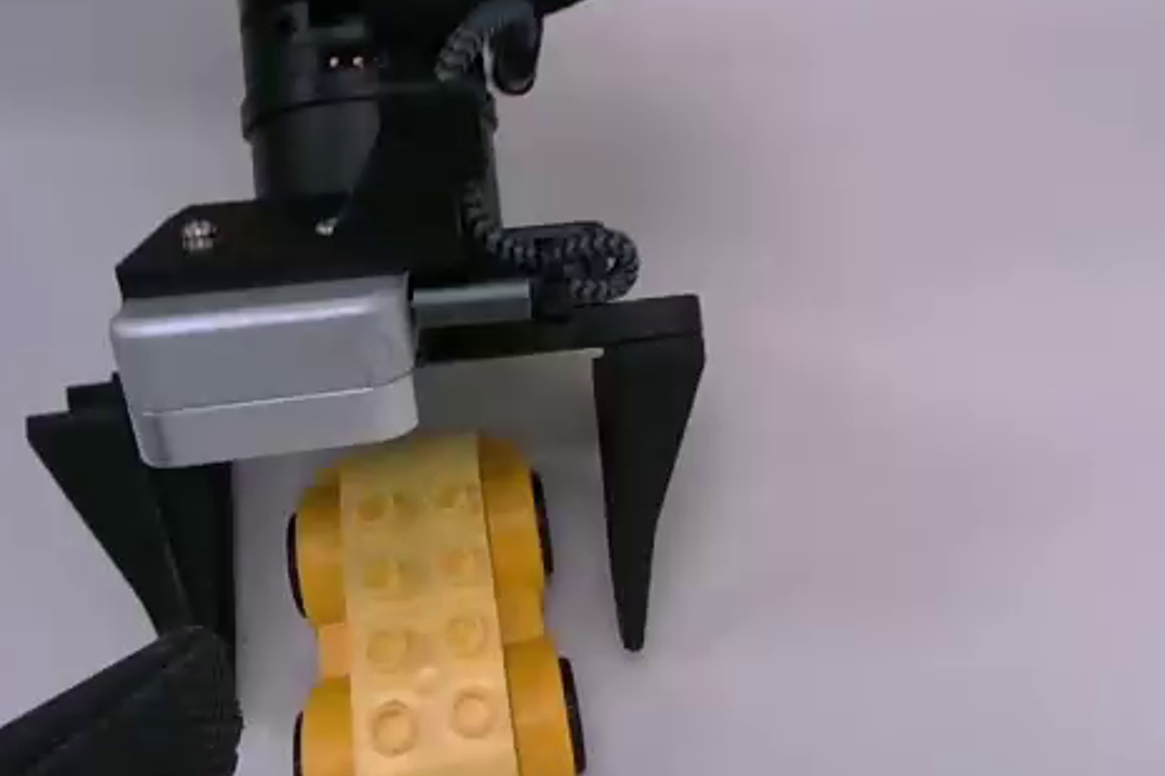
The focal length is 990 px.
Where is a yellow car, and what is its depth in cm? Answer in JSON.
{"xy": [422, 644], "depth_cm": 20.6}
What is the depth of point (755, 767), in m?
0.238
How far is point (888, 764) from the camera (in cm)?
24.2
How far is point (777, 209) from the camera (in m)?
0.330
